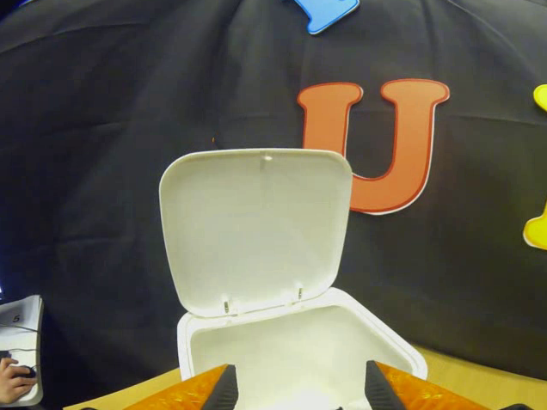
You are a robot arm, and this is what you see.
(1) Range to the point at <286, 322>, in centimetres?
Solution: The depth is 29.5 centimetres.
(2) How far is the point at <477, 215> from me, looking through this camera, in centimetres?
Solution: Close to 36.4 centimetres.
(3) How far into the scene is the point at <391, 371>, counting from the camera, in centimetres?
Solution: About 10.8 centimetres.
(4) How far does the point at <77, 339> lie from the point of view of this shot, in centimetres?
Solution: Around 69.1 centimetres.
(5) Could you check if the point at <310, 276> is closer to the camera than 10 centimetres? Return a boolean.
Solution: false
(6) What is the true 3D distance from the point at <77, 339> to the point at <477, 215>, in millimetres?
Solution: It's about 1219 millimetres.
